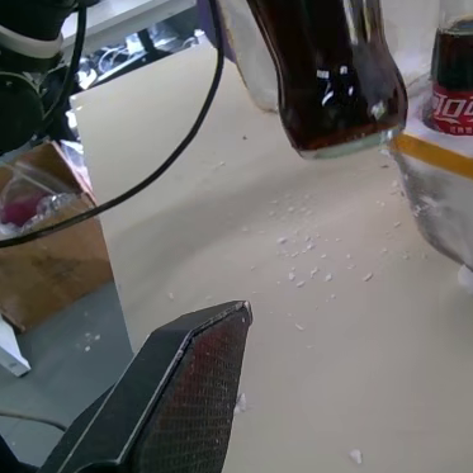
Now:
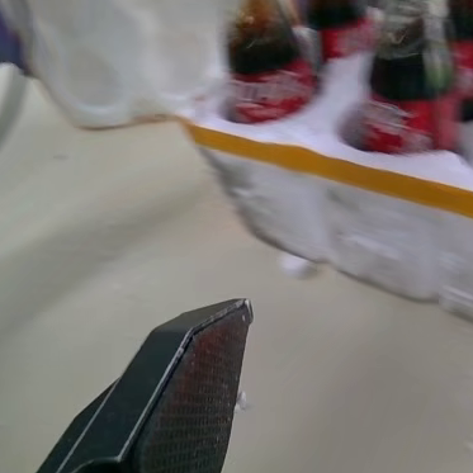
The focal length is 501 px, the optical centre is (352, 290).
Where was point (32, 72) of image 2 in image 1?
[230, 57]
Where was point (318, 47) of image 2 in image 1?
out of view
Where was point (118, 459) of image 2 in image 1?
on the gripper
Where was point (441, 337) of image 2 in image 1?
out of view
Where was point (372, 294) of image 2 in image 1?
out of view
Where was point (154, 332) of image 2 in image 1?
on the gripper
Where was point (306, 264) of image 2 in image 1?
out of view
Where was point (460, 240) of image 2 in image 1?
out of view
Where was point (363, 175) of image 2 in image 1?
out of view
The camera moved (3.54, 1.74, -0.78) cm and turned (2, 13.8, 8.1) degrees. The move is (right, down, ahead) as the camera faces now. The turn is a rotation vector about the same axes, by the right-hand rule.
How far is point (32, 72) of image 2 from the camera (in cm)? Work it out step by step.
Same point in image 1: (230, 57)
Lens distortion: too large to triangulate
Estimated depth ≈ 47.8 cm
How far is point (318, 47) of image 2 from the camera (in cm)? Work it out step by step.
Same point in image 1: out of view, so can't triangulate
Estimated depth ≈ 32.6 cm
